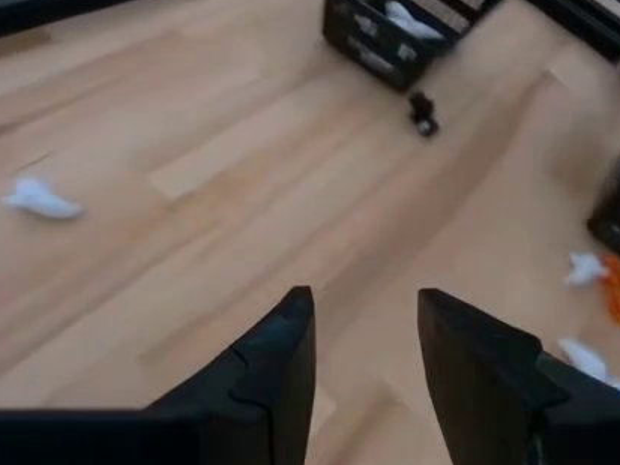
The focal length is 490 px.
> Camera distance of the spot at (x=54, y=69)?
30.1 cm
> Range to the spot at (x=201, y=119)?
31.3 cm
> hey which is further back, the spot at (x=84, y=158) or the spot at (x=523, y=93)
the spot at (x=523, y=93)
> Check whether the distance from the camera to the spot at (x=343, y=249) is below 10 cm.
no
